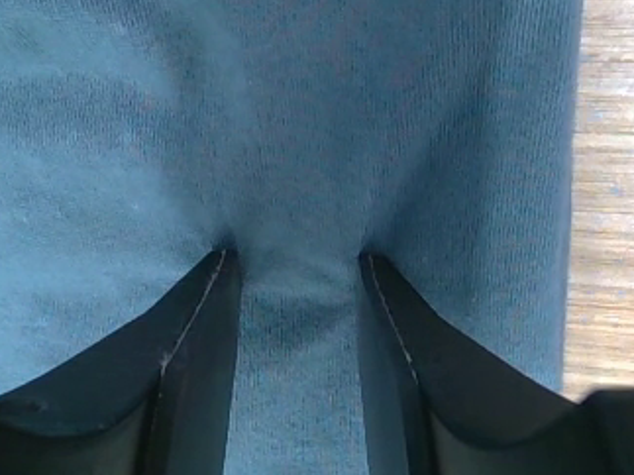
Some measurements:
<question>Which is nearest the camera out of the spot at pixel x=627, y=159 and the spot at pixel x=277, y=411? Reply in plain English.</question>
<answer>The nearer one is the spot at pixel x=627, y=159.</answer>
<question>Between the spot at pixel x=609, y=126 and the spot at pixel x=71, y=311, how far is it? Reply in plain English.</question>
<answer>110 mm</answer>
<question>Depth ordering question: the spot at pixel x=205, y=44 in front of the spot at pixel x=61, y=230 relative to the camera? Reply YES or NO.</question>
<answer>YES</answer>
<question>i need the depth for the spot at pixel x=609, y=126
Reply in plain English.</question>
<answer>It's 130 mm away.</answer>
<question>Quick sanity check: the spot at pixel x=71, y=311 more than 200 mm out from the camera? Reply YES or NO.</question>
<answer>NO</answer>
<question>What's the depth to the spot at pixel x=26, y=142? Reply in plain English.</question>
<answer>Approximately 137 mm.</answer>
